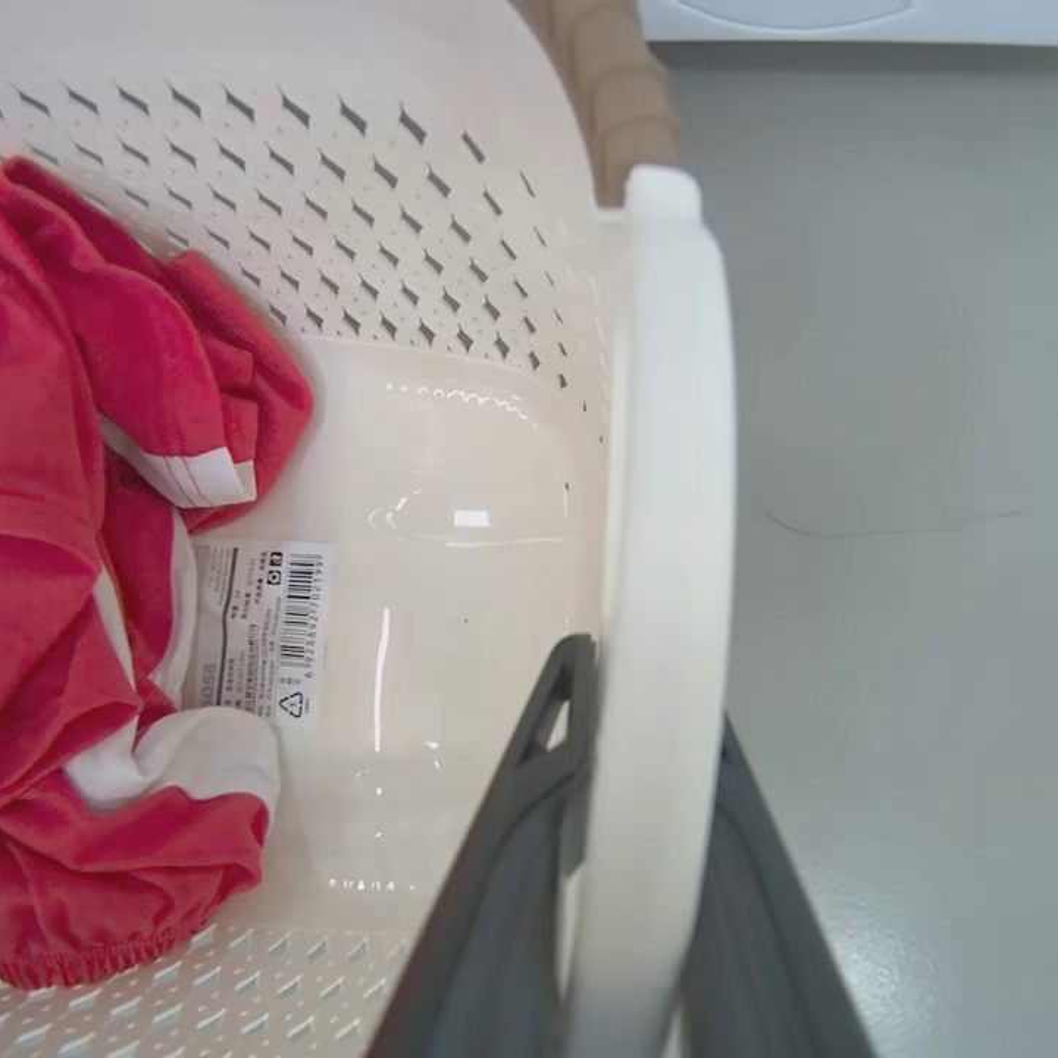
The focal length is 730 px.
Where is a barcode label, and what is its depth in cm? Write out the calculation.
Position in the image: (265, 634)
Opposite edges: (251, 712), (264, 545)
Size in the image = √((264 - 251)² + (712 - 545)²) = 168 px
Real size ≈ 5.1 cm
Depth = focal length · real size / size in the image = 730 · 5.1 / 168 = 22.2 cm
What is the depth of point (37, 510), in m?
0.170
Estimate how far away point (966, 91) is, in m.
0.248
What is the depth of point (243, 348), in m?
0.204
